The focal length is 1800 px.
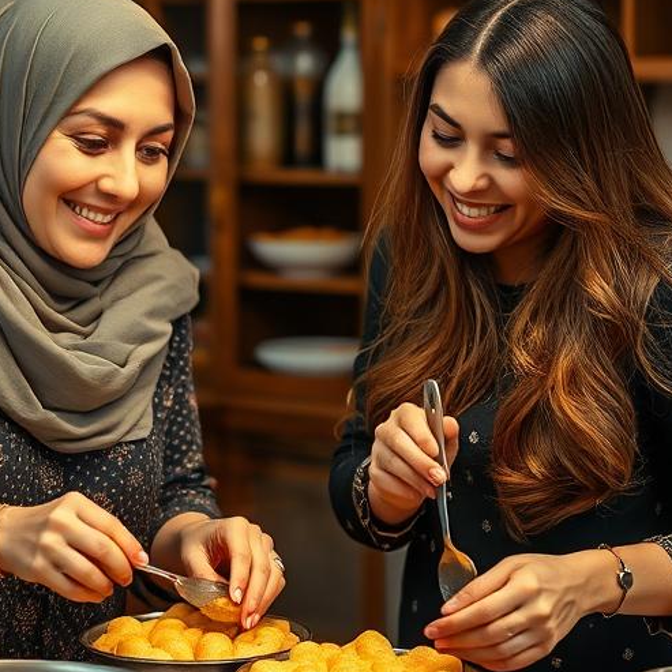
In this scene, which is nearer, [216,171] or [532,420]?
[532,420]

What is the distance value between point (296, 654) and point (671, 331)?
59 centimetres

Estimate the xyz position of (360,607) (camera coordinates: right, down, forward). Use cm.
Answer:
(6, 65, 432)

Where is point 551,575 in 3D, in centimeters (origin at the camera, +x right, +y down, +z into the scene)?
(21, 23, 176)

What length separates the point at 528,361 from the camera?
2.06 m

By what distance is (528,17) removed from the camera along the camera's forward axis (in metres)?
2.09

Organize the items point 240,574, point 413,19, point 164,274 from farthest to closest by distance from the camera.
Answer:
point 413,19
point 164,274
point 240,574

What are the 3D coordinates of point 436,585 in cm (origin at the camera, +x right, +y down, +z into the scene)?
(12, 30, 220)

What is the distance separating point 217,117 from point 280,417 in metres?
0.75

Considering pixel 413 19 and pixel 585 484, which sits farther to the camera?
pixel 413 19

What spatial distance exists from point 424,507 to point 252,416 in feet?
7.25

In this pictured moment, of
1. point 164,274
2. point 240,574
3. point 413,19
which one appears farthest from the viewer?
point 413,19

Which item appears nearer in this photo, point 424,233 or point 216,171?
point 424,233

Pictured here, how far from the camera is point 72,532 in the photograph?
1.69 meters

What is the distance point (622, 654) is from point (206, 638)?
0.54 m

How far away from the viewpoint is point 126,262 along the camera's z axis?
2250 millimetres

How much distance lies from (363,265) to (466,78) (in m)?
2.20

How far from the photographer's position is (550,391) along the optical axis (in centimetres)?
204

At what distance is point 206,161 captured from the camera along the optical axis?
462cm

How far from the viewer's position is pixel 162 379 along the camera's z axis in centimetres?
227

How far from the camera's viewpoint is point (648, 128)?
2.14 metres

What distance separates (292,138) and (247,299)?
0.42 metres

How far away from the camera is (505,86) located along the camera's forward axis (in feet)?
6.73
